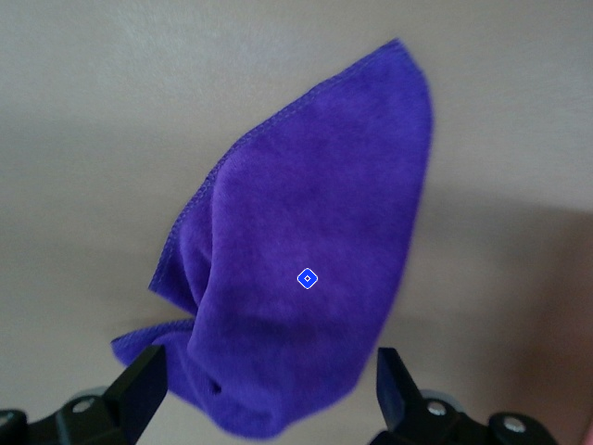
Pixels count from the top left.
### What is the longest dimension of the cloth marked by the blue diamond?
22.8 centimeters.

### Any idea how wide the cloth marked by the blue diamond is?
13.0 centimeters.

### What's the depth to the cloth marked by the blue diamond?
20.2 centimeters.

